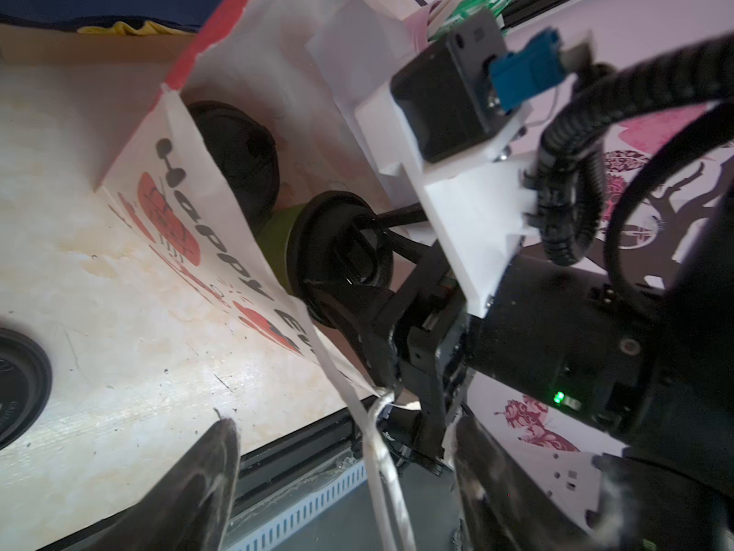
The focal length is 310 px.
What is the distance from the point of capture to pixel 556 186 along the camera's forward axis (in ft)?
0.354

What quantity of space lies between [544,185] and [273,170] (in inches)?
7.61

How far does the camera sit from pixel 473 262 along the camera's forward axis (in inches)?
4.96

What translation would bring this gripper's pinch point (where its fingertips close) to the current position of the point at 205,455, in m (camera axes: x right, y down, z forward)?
(-0.032, -0.005, -0.020)

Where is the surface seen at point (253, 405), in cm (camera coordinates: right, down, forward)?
(-14.5, 15.3, 38.6)

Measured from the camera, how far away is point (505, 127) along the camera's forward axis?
101 mm

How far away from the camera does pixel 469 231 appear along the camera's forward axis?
0.401 ft

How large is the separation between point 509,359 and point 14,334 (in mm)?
345

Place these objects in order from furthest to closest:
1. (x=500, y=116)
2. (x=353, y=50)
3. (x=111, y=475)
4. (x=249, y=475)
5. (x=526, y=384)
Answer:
1. (x=249, y=475)
2. (x=111, y=475)
3. (x=353, y=50)
4. (x=526, y=384)
5. (x=500, y=116)

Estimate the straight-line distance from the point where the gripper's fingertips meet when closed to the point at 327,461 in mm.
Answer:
443

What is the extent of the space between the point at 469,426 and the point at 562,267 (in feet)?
0.267

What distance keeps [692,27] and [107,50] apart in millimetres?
834

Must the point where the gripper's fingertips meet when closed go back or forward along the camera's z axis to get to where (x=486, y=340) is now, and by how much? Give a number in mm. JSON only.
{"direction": "forward", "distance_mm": 44}

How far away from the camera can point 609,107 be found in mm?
77

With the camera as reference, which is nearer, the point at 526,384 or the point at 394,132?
the point at 394,132

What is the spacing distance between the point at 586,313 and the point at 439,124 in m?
0.086

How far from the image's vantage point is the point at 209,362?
34.2 centimetres

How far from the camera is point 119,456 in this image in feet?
0.930

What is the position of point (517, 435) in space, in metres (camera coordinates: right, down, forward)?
(0.342, 0.339, 0.751)

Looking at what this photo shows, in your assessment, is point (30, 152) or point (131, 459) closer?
point (30, 152)

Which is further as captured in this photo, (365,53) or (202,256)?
(365,53)

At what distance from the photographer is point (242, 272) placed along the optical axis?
4.69 inches

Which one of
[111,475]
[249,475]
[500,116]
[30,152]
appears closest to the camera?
[500,116]

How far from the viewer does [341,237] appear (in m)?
0.190

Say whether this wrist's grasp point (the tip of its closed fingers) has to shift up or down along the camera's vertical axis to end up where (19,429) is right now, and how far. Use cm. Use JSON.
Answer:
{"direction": "down", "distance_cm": 6.2}

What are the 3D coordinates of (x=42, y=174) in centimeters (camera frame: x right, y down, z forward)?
(-26.8, -7.8, 23.0)

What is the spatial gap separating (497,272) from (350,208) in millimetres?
100
